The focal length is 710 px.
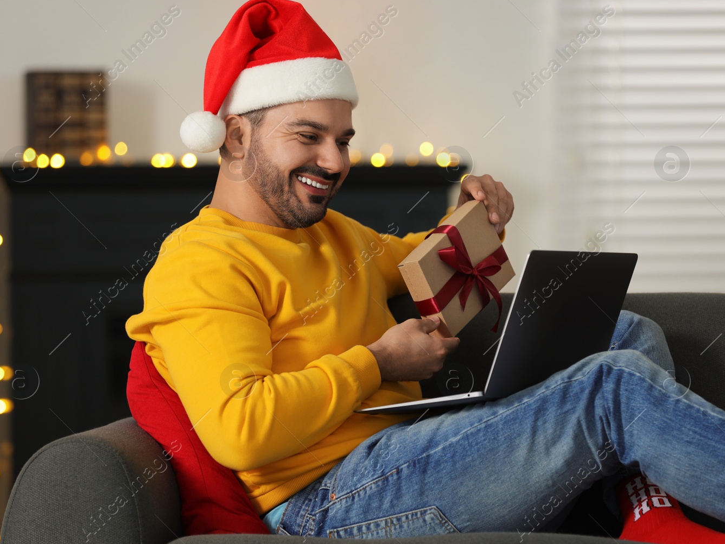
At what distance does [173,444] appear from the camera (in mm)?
1040

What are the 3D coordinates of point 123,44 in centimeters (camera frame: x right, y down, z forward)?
(-77, -73, 227)

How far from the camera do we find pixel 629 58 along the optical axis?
2.27 m

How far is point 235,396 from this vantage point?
0.95 m

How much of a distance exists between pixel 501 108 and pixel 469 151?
18 centimetres

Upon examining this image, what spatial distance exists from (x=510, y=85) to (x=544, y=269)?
1.51 metres

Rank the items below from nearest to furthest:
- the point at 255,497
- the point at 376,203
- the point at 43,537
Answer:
the point at 43,537, the point at 255,497, the point at 376,203

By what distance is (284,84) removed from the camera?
1.21 m

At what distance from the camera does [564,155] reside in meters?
2.36

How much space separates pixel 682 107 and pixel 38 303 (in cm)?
211

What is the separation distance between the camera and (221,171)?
1.28 m

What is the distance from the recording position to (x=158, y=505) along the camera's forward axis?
36.5 inches

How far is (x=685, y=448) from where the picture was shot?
2.88ft

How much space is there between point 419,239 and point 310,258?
344 mm

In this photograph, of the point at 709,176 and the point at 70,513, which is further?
the point at 709,176

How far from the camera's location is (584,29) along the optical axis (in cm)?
231

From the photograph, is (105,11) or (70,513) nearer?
(70,513)

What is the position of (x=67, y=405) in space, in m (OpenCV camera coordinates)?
(-0.91, 0.41, 2.18)

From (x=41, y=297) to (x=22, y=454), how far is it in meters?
0.49

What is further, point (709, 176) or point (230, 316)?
point (709, 176)

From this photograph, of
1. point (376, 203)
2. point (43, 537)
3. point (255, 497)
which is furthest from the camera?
point (376, 203)

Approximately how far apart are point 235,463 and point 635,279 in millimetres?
1697

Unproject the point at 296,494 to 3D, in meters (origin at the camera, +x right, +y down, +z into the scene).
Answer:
(-0.10, 0.33, 1.07)
